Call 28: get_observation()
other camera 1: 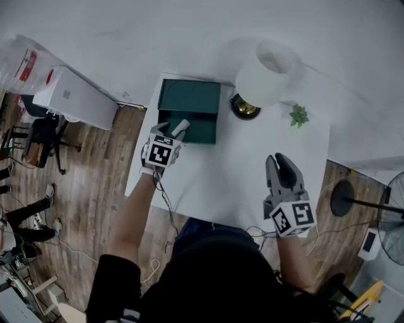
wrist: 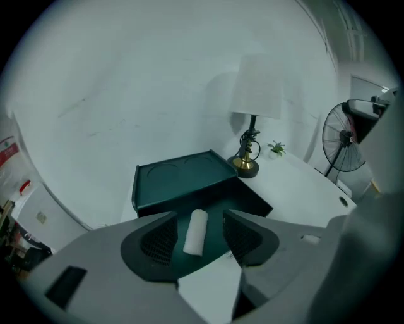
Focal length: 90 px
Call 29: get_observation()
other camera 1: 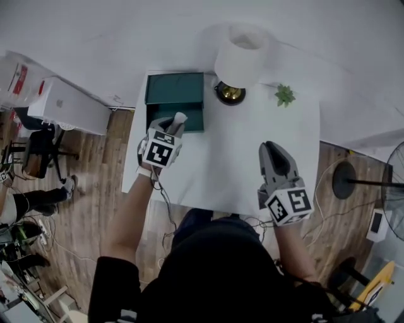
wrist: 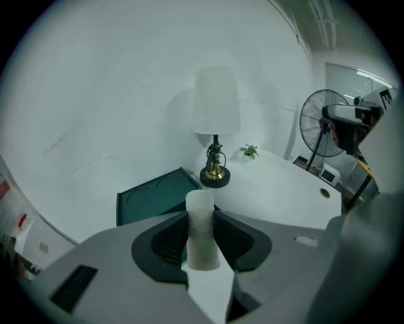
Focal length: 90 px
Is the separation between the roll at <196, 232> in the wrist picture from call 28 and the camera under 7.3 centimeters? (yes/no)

no

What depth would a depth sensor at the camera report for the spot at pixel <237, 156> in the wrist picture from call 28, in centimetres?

It's roughly 39.0 centimeters from the lens.

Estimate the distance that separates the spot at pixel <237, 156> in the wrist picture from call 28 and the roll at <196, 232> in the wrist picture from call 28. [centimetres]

Best guess: 32.4 centimeters.

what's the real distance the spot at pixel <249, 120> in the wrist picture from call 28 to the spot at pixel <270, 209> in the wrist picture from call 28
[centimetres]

Roughly 35.0 centimeters in a straight line.

